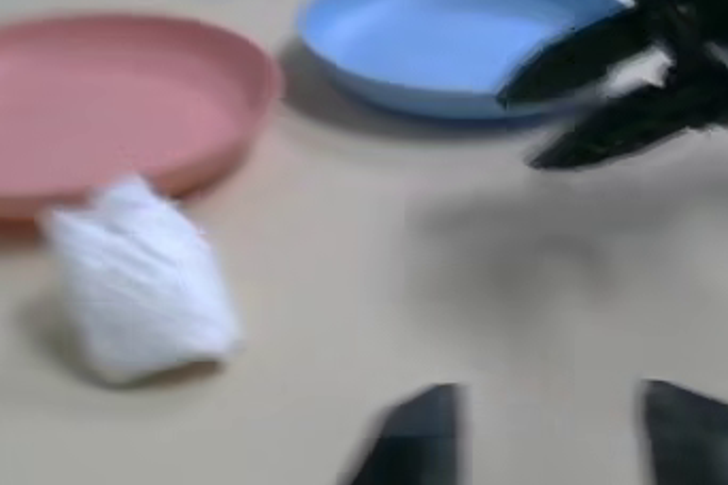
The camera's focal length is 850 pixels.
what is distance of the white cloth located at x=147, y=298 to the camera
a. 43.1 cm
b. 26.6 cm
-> b
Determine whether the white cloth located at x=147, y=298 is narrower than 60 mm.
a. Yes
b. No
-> a
